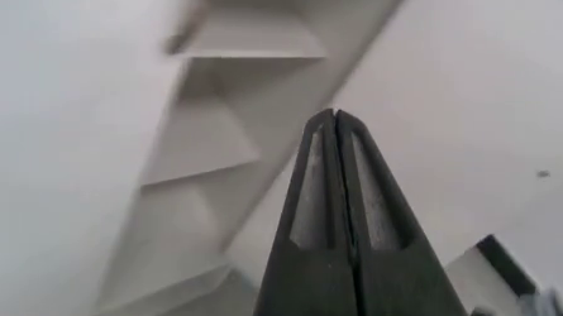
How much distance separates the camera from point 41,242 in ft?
0.709

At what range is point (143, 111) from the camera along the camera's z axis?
0.196m

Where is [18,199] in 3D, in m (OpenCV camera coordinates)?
(-0.113, 0.017, 0.183)

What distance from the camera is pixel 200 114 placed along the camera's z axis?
0.447 m

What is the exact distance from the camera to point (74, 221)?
0.221m

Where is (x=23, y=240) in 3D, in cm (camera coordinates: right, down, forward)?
(-12.4, 4.0, 20.6)

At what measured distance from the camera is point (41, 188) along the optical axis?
0.615 feet

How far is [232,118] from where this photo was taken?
0.464 m

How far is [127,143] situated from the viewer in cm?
20.3

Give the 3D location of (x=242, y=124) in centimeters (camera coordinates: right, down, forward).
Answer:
(-4.3, -3.8, 46.2)

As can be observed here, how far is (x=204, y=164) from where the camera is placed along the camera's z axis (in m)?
0.405

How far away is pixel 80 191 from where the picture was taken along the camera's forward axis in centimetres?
20.6

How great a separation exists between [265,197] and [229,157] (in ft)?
0.201
